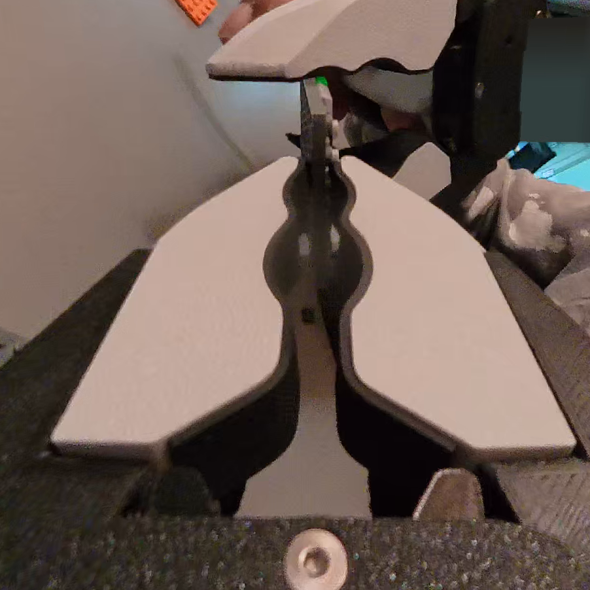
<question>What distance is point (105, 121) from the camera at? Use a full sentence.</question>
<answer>In camera coordinates, point (105, 121) has a depth of 22.4 cm.</answer>
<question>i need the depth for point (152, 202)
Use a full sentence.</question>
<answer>The distance from the camera to point (152, 202) is 23.0 cm.</answer>
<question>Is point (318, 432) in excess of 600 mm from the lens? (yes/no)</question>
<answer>no</answer>
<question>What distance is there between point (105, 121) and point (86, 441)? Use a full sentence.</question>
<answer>distance from point (105, 121) to point (86, 441) is roughly 19.0 cm</answer>
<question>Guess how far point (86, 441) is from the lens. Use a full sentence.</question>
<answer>Looking through the camera, point (86, 441) is about 6.9 cm away.</answer>
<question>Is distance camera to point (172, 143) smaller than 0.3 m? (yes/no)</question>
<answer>yes</answer>
